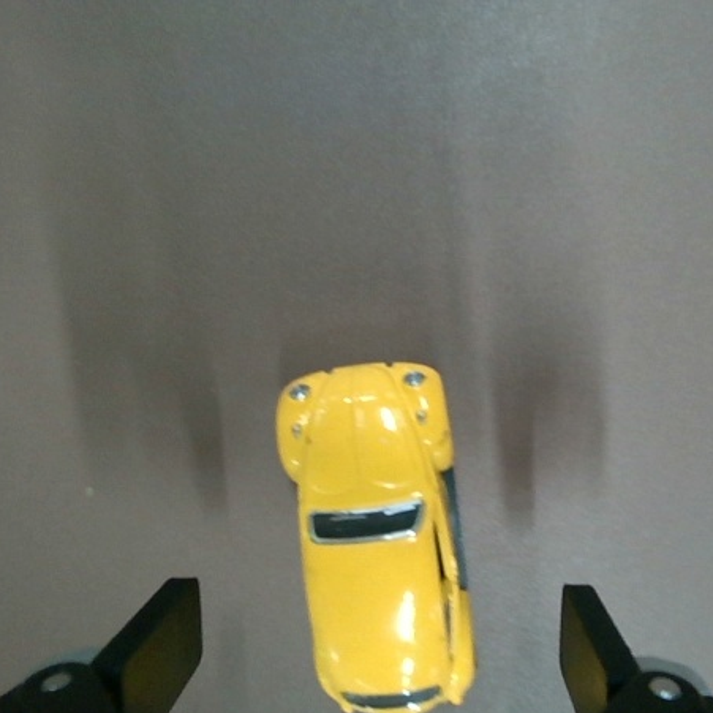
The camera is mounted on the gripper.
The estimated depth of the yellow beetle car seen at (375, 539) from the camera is 0.15 m.
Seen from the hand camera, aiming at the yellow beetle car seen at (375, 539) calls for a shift up.
